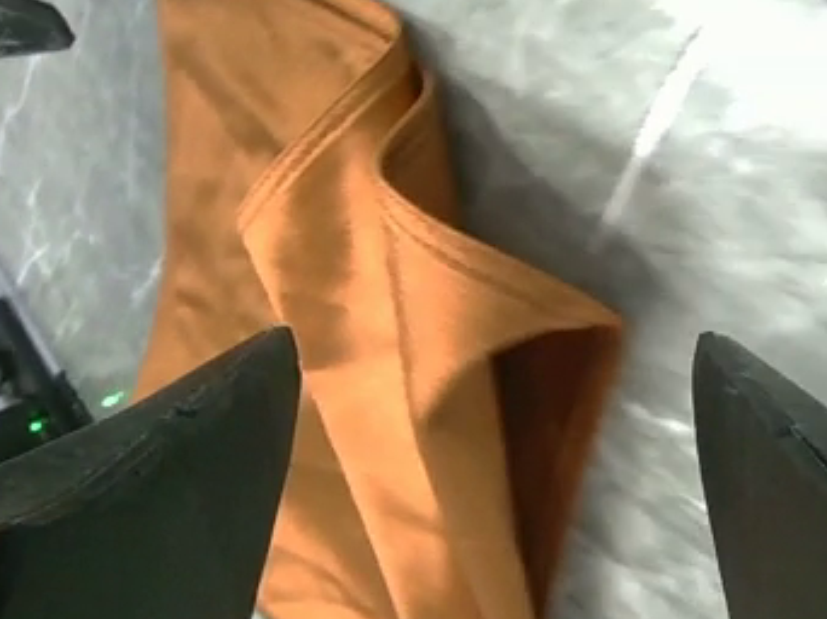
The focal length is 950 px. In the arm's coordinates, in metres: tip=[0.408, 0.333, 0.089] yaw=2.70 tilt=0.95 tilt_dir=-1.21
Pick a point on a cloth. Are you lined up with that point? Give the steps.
Cloth: at (460, 371)
Spot straight below the gripper: (747, 261)
Offset right in the picture ≈ -0.048 m
Offset up in the picture ≈ -0.028 m
Picture right, in the arm's axes = (cos(yaw), sin(yaw)) = (cos(2.70), sin(2.70)) = (-0.904, 0.427)
Picture up, in the arm's axes = (-sin(yaw), cos(yaw)) = (-0.427, -0.904)
Move = offset right * picture right + offset up * picture up = -0.048 * (-0.904, 0.427) + (-0.028) * (-0.427, -0.904) = (0.055, 0.005) m
Target = tip + move = (0.408, 0.333) + (0.055, 0.005) = (0.463, 0.338) m
Length of the move = sqrt(0.055^2 + 0.005^2) = 0.055 m
Lined up (within 0.02 m)? 0.055 >= 0.02, so no
